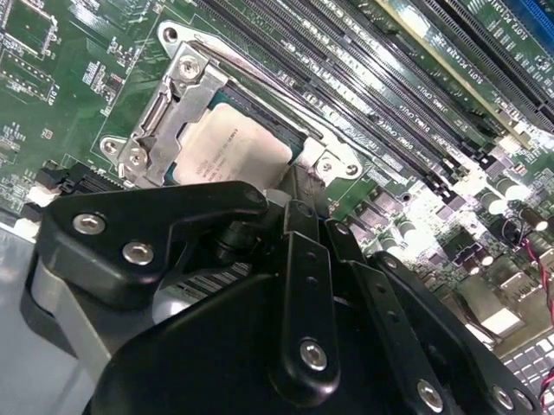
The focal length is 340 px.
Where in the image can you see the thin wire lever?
(241, 69)

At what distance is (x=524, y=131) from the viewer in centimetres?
15.1

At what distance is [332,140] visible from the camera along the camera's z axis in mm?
152

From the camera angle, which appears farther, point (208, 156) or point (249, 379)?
point (208, 156)

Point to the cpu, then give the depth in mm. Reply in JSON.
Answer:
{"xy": [235, 147], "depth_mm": 147}

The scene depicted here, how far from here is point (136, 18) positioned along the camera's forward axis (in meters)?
0.130

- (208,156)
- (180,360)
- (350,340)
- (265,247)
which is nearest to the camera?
(180,360)

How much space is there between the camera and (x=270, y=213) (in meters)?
0.124

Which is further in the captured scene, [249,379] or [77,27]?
[77,27]

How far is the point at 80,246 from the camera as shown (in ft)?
0.222

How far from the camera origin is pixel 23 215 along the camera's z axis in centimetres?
15.2

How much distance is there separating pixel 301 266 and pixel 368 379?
3.0cm

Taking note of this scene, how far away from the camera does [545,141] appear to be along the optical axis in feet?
0.508

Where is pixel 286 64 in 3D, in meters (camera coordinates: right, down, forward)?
(0.004, -0.056, 0.137)

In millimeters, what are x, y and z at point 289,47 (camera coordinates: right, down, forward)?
(5, -61, 134)

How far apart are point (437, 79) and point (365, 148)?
0.040m

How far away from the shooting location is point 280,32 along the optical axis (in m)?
0.131

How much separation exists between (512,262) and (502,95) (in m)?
0.088

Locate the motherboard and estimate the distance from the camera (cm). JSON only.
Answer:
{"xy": [52, 77], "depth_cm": 14.0}

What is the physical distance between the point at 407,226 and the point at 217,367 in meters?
0.134
